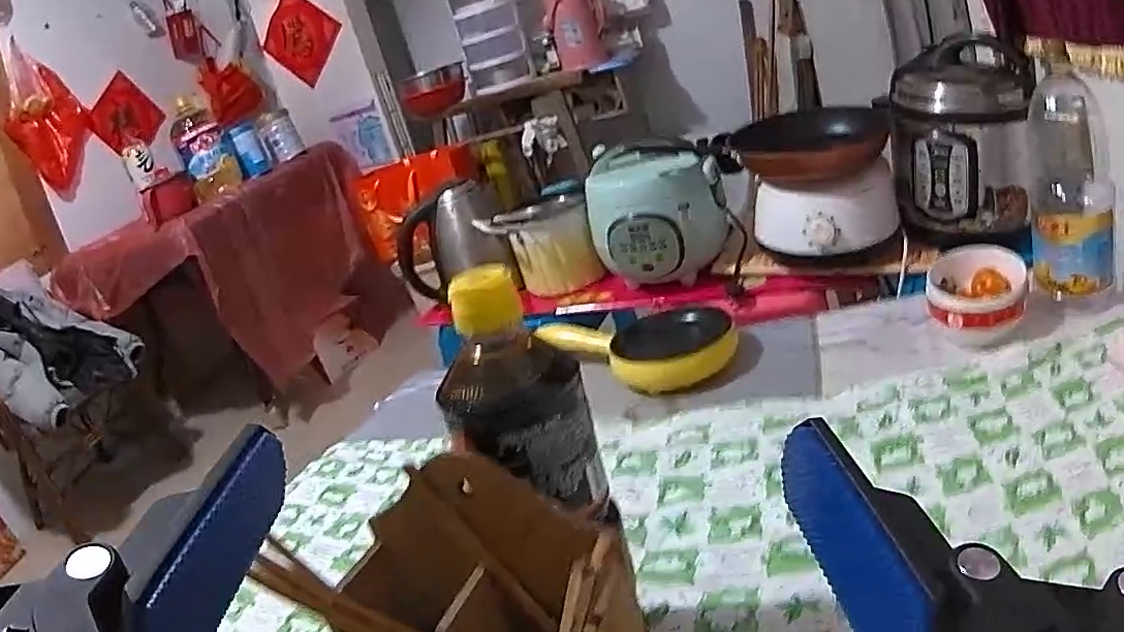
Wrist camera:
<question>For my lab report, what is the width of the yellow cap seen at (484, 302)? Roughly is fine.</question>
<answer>33 mm</answer>
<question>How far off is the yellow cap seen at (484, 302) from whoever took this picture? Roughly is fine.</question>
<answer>301 mm</answer>
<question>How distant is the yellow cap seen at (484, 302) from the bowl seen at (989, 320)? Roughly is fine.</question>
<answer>524 mm</answer>
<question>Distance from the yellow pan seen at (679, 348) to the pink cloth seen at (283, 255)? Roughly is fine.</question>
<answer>1556 mm</answer>
